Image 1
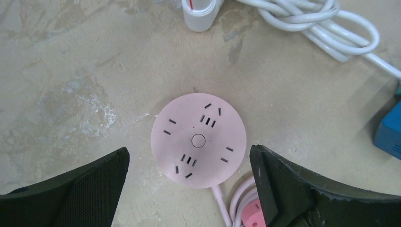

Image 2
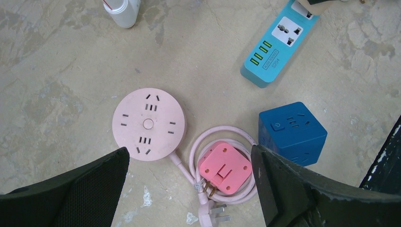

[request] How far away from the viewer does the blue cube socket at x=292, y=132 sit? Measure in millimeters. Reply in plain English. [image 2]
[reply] The camera is separated from the blue cube socket at x=292, y=132 by 227 mm.
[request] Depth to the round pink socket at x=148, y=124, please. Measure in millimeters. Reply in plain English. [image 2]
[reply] Along the camera's viewing axis, the round pink socket at x=148, y=124 is 276 mm out.
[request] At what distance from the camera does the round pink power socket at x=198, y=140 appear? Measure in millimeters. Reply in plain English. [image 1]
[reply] The depth of the round pink power socket at x=198, y=140 is 212 mm.
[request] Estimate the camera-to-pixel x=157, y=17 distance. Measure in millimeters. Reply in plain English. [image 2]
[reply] The distance between the lens and pixel x=157, y=17 is 320 mm.
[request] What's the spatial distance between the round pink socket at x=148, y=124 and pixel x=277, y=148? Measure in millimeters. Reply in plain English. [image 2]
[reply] The Euclidean distance from the round pink socket at x=148, y=124 to pixel x=277, y=148 measures 167 mm.
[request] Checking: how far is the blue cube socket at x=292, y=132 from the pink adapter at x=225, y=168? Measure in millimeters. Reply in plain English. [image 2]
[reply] The distance separating the blue cube socket at x=292, y=132 and the pink adapter at x=225, y=168 is roughly 97 mm.
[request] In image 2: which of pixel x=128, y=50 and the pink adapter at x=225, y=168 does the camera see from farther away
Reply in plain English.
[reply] Comparing the pink adapter at x=225, y=168 and pixel x=128, y=50, the more distant object is pixel x=128, y=50.
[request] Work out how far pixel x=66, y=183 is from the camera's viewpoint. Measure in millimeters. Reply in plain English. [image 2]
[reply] Measured from the camera, pixel x=66, y=183 is 79 mm away.
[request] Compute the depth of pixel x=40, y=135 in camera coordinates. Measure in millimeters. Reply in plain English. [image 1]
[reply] The distance between the lens and pixel x=40, y=135 is 241 mm.
